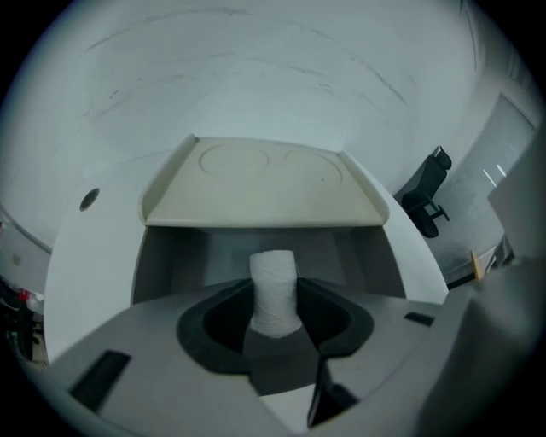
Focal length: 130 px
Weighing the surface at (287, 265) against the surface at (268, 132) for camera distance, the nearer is the surface at (287, 265).
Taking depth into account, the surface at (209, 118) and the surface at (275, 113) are 5.5 in apart.
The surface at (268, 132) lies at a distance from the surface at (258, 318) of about 13.2 in.
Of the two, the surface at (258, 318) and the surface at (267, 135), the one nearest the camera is the surface at (258, 318).
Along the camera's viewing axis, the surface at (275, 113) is 9.4 in out.
